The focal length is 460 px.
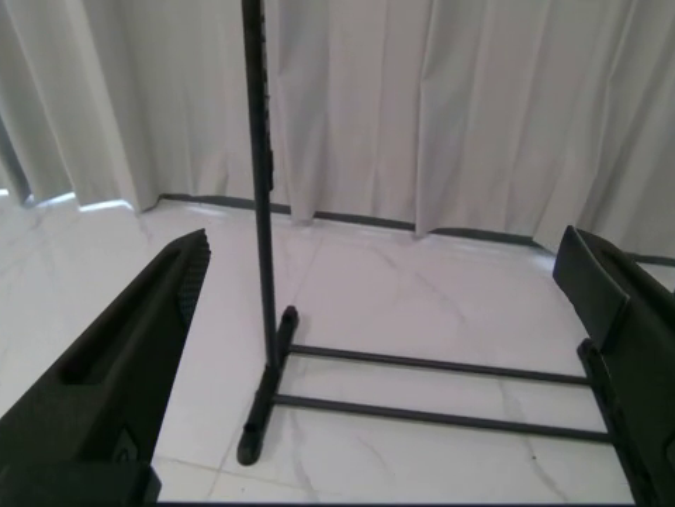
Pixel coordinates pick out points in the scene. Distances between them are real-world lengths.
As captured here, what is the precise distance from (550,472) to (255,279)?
0.834m

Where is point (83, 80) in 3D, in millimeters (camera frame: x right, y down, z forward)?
(-732, -498, 1324)

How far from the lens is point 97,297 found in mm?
1175

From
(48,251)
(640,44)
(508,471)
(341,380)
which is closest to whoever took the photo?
(508,471)

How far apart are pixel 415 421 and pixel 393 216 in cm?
75.3

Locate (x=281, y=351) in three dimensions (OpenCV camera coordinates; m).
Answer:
(-0.124, 0.220, 1.026)

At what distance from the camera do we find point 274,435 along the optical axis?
0.877 metres

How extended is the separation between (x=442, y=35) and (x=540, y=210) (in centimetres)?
60.9

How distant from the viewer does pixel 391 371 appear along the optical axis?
1022 millimetres

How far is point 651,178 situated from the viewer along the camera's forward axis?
1208 mm

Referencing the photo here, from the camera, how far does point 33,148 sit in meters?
1.423

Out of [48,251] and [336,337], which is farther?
[48,251]

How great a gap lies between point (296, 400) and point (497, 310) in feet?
1.948

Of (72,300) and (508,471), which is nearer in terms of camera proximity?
(508,471)

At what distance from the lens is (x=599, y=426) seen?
915mm

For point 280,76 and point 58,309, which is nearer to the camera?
point 58,309

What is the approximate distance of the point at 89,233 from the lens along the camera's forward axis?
1418 mm

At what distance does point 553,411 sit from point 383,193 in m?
0.811

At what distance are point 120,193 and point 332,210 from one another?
0.714 metres

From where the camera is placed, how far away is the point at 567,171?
130.9 centimetres

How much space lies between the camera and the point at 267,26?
1.216 m

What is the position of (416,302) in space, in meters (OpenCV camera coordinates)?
(0.214, 0.131, 1.221)

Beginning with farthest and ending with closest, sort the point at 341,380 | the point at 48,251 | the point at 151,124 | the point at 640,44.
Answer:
1. the point at 151,124
2. the point at 48,251
3. the point at 640,44
4. the point at 341,380
